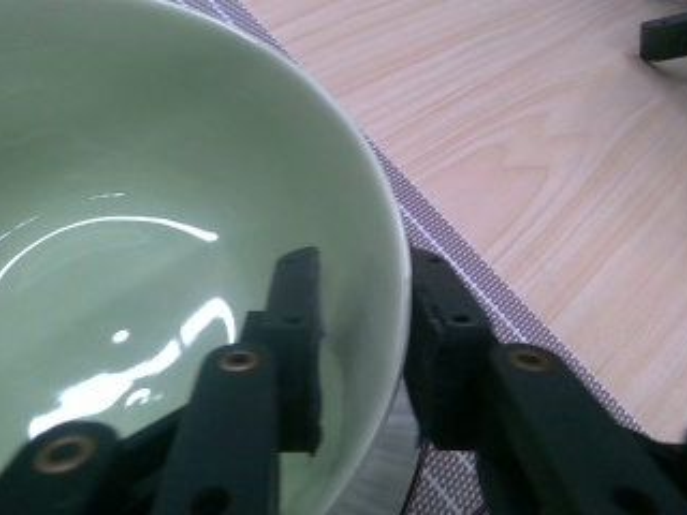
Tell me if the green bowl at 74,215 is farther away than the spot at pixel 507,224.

Nope.

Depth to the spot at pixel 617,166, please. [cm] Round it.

24 cm.

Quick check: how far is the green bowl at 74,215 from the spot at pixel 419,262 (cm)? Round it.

11 cm.

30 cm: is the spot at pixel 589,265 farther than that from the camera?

Nope.

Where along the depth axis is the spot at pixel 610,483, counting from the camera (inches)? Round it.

2 in.

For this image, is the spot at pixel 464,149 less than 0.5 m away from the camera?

Yep.

